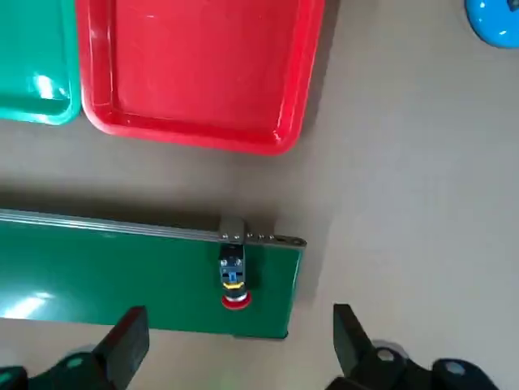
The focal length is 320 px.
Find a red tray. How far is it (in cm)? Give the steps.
Position in the image: (212, 73)
Edges: (81, 77), (310, 77)
Apparent size = 310 − 81 = 229 px
True size ≈ 26.3 cm
Depth = focal length × true size / apparent size = 320 × 26.3 / 229 = 36.8 cm
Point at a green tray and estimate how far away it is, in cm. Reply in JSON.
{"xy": [40, 91], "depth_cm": 38.7}
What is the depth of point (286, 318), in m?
0.446
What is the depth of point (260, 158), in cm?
43.0
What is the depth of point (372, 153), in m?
0.432
